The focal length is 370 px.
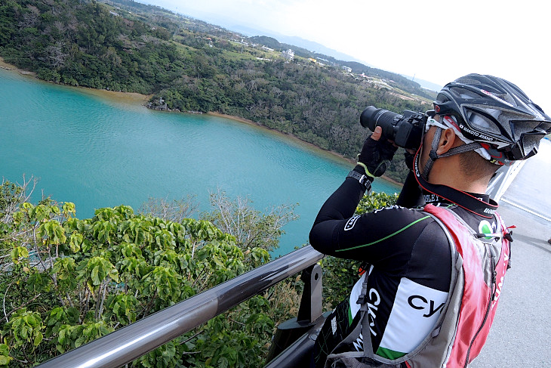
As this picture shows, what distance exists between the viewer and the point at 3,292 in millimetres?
4438

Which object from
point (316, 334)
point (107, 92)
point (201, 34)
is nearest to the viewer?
point (316, 334)

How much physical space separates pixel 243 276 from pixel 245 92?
43447 millimetres

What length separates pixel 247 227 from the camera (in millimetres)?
11555

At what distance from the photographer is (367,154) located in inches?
43.9

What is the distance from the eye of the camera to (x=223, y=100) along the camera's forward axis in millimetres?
40500

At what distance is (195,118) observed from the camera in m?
35.4

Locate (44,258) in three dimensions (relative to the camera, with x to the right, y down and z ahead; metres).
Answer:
(-2.65, 0.85, 4.25)

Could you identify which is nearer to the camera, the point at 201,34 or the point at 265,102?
the point at 265,102

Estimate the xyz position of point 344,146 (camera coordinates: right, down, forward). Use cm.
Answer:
(637, -348, 3409)

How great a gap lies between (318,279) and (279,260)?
10.9 inches

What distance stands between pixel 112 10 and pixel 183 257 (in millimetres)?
70597

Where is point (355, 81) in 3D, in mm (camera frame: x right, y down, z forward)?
(11092, -14299, 51469)

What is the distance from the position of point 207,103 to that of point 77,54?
1291 centimetres

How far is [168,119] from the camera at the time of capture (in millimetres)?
32438

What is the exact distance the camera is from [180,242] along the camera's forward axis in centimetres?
301

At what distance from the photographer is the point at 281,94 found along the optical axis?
144 ft

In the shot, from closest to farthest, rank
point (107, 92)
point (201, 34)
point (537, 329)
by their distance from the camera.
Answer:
point (537, 329)
point (107, 92)
point (201, 34)

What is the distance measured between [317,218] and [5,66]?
4084 cm

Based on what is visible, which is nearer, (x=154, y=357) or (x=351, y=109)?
(x=154, y=357)

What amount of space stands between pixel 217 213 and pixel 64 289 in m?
11.0

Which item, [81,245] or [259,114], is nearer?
[81,245]

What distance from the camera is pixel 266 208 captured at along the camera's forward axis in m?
19.5
